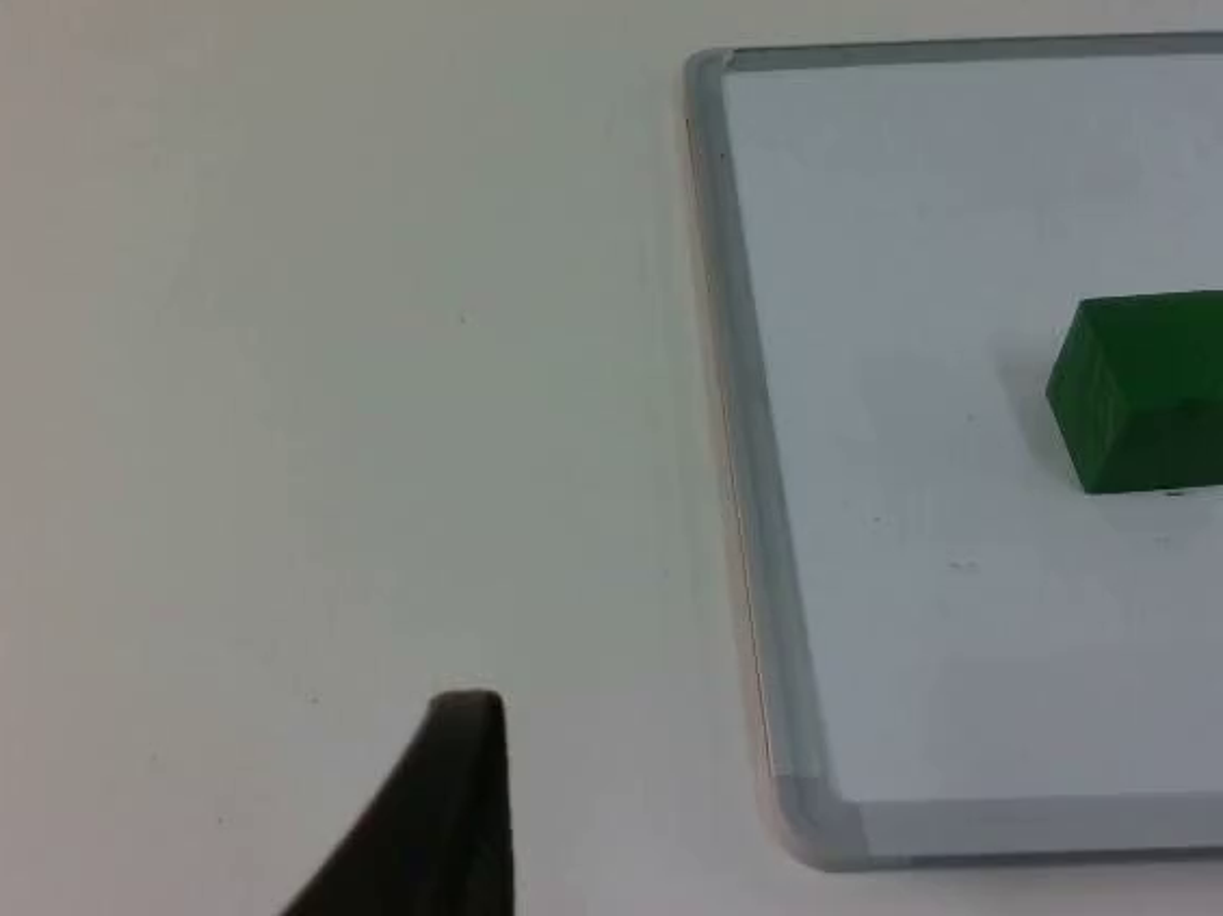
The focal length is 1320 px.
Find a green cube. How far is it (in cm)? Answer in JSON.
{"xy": [1141, 395], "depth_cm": 42.1}
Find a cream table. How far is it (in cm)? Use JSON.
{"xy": [273, 310], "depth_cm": 53.0}
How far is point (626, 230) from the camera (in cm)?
55.5
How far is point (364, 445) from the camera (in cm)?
48.5
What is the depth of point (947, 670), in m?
0.42
